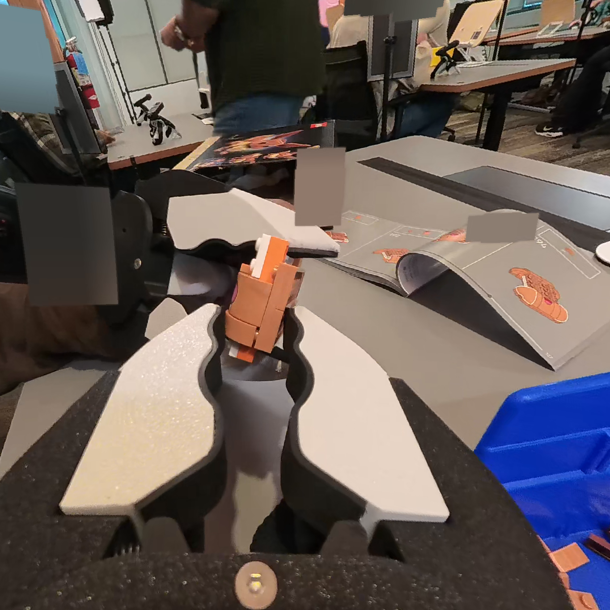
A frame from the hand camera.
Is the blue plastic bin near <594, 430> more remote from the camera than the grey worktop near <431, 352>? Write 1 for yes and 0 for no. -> 0
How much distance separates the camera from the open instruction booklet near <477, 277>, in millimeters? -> 314
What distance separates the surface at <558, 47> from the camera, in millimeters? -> 4104
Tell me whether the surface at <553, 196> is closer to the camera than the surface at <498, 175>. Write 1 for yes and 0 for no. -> 1
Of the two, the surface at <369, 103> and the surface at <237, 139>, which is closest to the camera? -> surface at <237, 139>
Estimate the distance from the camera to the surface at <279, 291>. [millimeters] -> 129
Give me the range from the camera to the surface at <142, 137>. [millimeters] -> 2024
